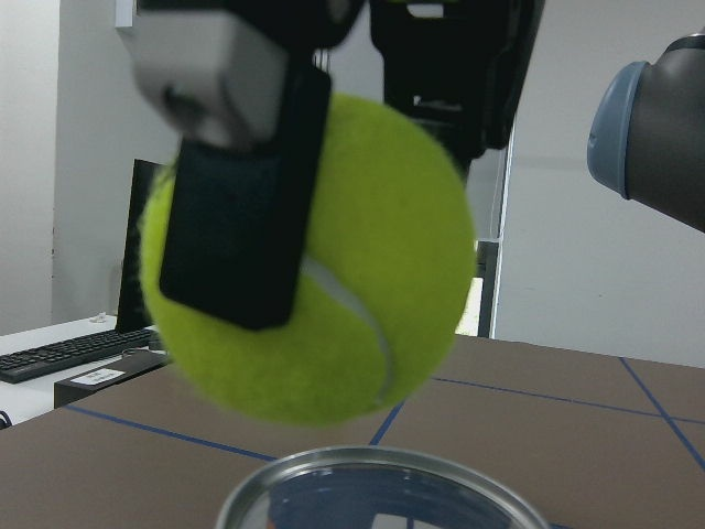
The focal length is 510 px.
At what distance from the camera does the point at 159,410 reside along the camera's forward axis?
679 millimetres

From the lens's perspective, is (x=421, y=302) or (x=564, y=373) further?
(x=564, y=373)

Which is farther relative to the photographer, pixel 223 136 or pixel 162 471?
pixel 162 471

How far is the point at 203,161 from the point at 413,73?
0.267ft

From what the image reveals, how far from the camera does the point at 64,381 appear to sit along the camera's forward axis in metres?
0.854

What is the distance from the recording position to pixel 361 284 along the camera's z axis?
3.60 inches

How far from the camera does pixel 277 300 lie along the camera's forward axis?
0.290 feet

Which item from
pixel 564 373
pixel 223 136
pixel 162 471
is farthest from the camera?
pixel 564 373

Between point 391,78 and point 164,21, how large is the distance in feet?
0.286

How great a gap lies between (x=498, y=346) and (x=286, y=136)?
1.182 meters

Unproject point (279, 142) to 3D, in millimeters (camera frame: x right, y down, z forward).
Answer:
(-12, -20, 82)

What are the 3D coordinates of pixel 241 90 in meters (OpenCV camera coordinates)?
(-0.016, -0.025, 0.073)

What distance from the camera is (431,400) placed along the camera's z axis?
80.1 centimetres

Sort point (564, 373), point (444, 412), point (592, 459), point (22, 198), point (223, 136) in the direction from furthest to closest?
point (22, 198), point (564, 373), point (444, 412), point (592, 459), point (223, 136)

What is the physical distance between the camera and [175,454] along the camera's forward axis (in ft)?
1.861

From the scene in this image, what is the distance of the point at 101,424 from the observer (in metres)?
0.625

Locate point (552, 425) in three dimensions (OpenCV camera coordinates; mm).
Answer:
(289, 230, 739)

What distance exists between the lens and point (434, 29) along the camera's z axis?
5.43 inches

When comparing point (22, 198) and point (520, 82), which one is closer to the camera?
point (520, 82)

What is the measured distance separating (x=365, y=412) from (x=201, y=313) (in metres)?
0.036

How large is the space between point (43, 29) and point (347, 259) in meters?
2.509

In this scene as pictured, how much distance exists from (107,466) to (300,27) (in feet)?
1.878

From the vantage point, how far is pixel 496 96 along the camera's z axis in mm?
150
